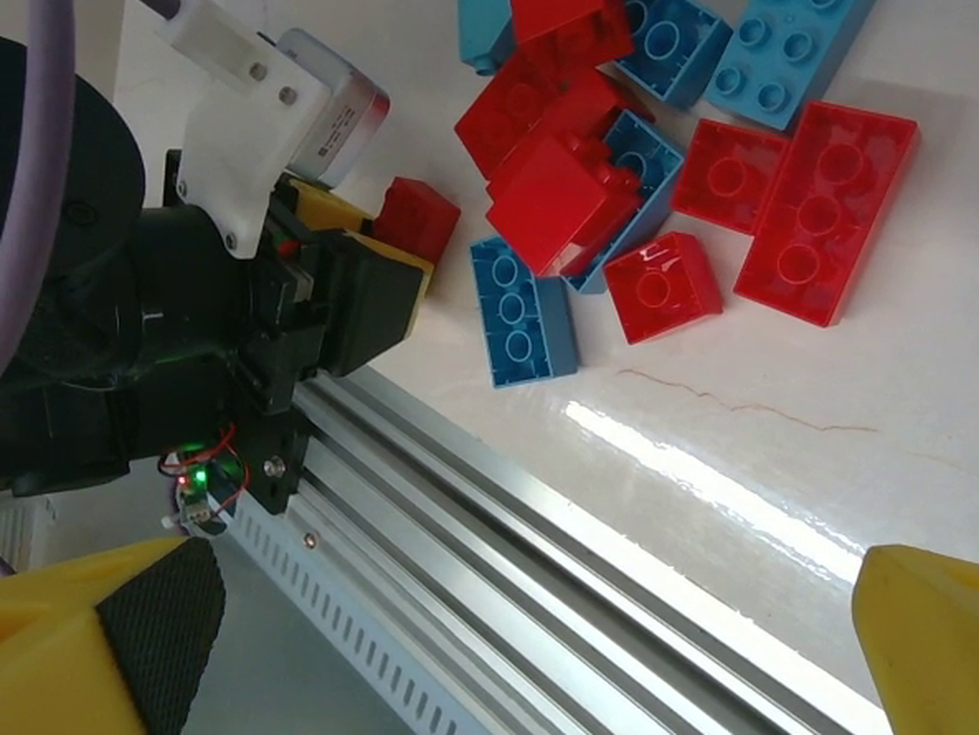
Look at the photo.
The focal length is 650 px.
Reading the image line by line, starting at the top like a page of text, which of the rail at [496, 554] or the red brick at [416, 215] comes later? the rail
Does hugging the left side of the frame give more or less clearance from the legos at [661, 141] than hugging the right side? more
Imagine wiping the image blank with a sideways stroke beginning at the right border. Does the legos at [661, 141] vanish ahead of the centre point? yes
